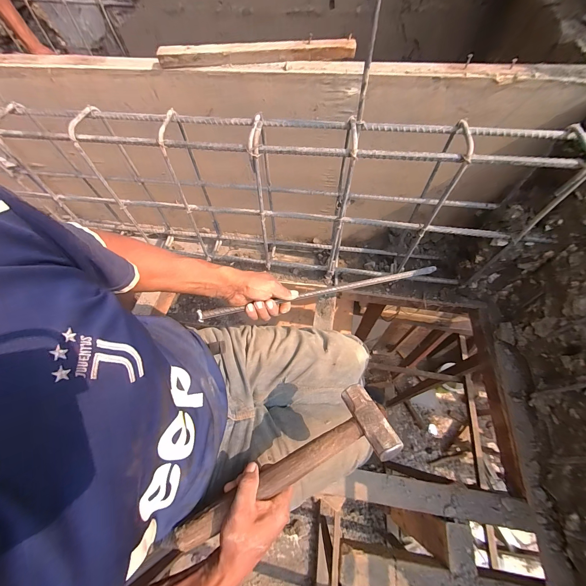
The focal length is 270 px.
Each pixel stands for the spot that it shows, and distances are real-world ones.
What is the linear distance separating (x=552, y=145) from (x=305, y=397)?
59.3cm

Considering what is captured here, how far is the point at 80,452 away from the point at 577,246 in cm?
72.8

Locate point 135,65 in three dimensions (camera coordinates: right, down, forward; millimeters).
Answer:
(-297, -429, 512)

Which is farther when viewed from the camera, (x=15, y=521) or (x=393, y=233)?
(x=393, y=233)

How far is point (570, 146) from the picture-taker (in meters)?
0.421

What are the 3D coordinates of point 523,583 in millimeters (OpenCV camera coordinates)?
(387, 487, 455)

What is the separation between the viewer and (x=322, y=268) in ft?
2.269

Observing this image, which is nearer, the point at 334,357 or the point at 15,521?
the point at 15,521

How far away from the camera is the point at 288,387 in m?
0.544

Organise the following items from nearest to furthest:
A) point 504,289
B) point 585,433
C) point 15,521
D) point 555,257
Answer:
point 15,521 < point 585,433 < point 555,257 < point 504,289

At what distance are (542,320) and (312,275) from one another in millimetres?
489

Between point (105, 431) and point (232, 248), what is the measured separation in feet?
2.071

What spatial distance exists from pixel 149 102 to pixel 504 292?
886 mm

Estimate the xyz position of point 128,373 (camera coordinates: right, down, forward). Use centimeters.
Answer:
(-14.1, 6.9, 23.3)

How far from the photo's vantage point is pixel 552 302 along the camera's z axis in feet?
1.691

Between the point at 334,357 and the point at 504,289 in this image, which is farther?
the point at 504,289

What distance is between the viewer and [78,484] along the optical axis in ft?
0.606

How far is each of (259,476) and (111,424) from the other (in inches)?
9.37

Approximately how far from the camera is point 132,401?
0.761ft

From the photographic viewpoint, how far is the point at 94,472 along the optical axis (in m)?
0.196

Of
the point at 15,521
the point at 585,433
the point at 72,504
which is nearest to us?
the point at 15,521

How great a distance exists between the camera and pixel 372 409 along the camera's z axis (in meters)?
0.384

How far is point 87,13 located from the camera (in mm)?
1072
